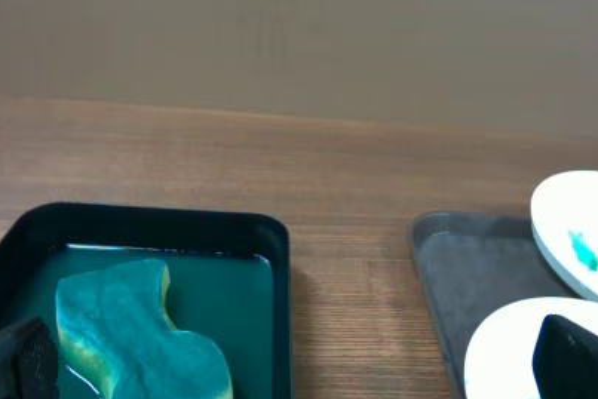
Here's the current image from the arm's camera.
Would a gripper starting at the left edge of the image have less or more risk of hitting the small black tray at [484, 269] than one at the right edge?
less
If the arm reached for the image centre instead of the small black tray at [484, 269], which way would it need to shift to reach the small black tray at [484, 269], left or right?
right
